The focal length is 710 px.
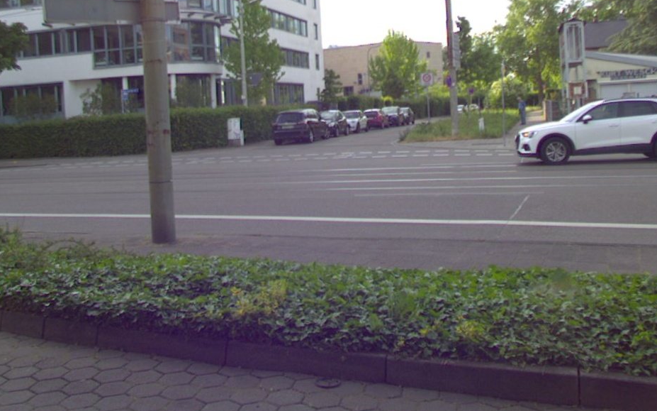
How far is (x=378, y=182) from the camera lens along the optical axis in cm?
1630

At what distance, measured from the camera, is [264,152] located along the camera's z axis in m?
31.6

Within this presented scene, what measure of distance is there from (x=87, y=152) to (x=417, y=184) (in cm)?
2150

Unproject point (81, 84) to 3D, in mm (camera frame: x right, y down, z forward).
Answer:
(-15100, -7106, 42097)

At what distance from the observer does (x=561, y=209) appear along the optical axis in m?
11.1

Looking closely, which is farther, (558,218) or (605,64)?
(605,64)

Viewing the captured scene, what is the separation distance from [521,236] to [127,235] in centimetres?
564

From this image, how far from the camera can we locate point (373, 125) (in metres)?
50.3

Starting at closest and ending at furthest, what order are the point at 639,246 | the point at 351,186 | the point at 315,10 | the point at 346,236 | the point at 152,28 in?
the point at 639,246, the point at 152,28, the point at 346,236, the point at 351,186, the point at 315,10

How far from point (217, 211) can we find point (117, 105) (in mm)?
26936

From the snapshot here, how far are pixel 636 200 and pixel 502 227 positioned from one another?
306 centimetres

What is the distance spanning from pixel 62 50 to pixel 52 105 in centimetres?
360

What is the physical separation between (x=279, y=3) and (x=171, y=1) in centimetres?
5413

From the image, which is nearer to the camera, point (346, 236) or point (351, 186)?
point (346, 236)

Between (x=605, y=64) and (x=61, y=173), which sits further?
(x=605, y=64)

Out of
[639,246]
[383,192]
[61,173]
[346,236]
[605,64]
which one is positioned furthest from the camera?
[605,64]

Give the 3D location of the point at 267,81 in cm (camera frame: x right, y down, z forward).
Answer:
(-363, -713, 4119)

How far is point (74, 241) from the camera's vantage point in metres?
10.2

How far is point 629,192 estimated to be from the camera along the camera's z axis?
1264 cm

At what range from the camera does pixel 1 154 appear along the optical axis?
3386cm

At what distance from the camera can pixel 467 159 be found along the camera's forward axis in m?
22.2

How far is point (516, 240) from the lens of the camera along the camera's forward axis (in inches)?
362

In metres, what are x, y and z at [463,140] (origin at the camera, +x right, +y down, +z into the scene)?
(5.71, -2.67, 29.98)
